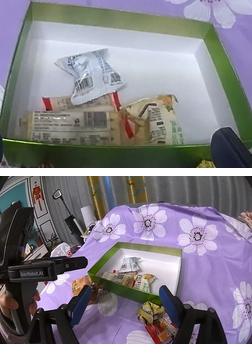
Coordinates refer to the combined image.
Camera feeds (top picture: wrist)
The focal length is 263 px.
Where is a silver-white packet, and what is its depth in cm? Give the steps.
Position in the image: (91, 76)
Opposite edges: (82, 53), (99, 97)
Span in the image = sqrt((99 - 82)**2 + (97 - 53)**2) = 47 px
Real span ~ 5.7 cm
Depth = focal length * real span / span in the image = 263 * 5.7 / 47 = 31.9 cm
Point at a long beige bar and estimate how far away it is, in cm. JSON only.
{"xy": [68, 126], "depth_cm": 26.5}
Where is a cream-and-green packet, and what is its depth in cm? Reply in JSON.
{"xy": [160, 121], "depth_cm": 27.7}
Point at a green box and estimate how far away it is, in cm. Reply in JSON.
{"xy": [123, 158], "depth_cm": 23.4}
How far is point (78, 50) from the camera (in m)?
0.382
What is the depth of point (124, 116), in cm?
29.1
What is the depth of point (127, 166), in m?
0.250
